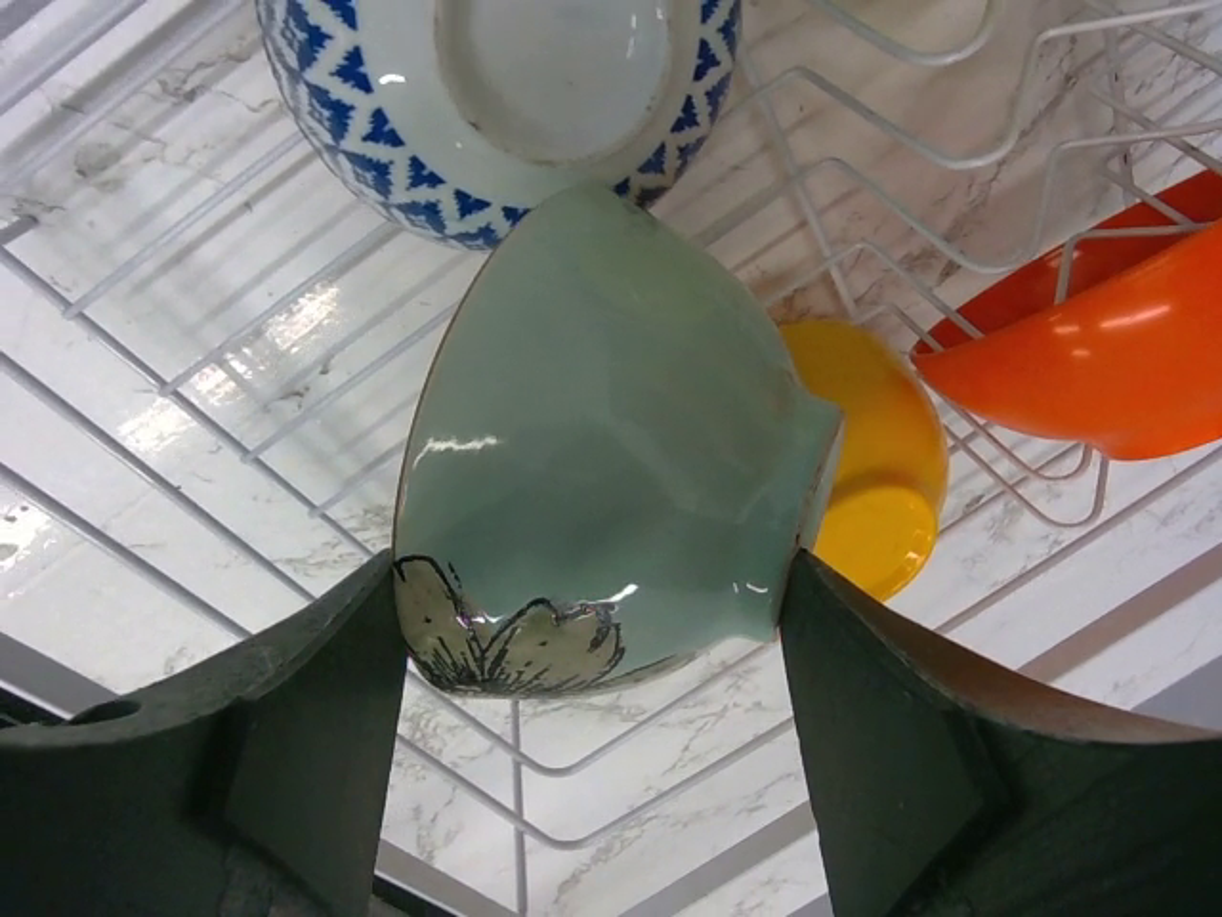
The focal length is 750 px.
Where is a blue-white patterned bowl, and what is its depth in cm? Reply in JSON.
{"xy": [455, 113], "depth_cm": 14.6}
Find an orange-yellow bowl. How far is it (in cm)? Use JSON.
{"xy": [888, 488], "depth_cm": 22.7}
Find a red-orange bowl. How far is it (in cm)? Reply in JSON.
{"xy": [1114, 367], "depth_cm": 18.0}
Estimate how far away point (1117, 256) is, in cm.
21.4
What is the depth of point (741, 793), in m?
0.44
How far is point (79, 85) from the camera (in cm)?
19.2
